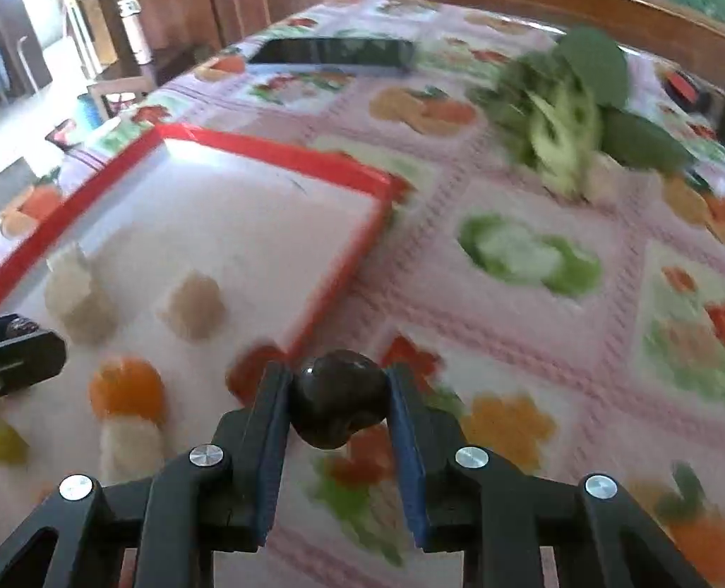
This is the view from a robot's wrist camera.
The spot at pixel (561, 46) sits 0.28 m from the camera.
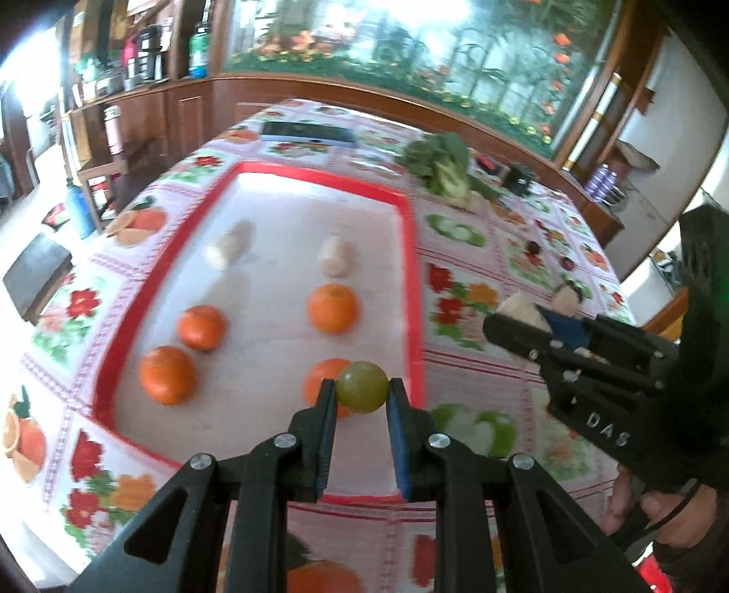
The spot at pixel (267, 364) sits 0.18 m from the camera.
